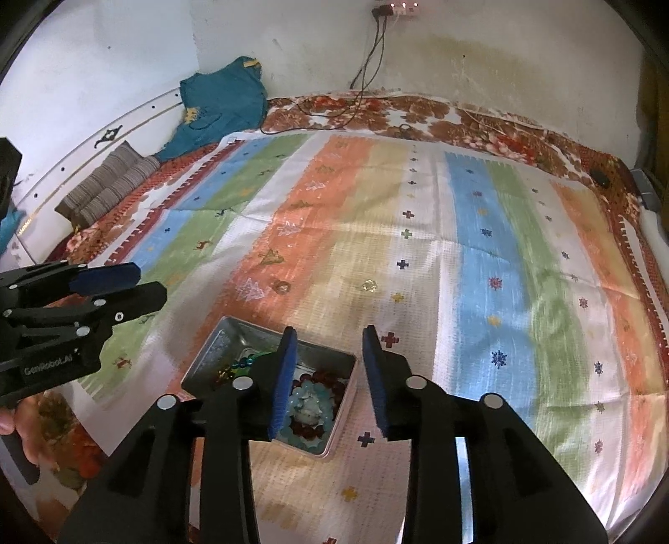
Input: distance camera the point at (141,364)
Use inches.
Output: 9.9 inches
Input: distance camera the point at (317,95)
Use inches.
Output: 34.2 inches
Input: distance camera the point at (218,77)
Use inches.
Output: 32.3 inches
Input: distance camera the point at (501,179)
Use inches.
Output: 19.7 inches
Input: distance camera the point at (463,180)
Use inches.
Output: 19.1 inches
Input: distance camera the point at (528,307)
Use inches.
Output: 11.0 inches
